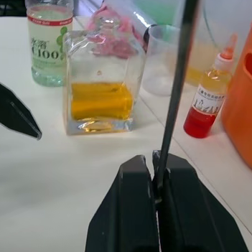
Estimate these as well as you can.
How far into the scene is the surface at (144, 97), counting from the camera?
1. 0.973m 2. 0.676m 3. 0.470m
3.
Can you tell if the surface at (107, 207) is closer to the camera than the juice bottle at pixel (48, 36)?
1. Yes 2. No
1.
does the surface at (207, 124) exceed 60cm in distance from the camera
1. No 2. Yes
1.
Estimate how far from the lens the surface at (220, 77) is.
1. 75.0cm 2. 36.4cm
2.
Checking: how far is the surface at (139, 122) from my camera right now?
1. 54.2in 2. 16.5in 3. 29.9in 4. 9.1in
2.
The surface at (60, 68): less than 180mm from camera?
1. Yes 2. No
2.
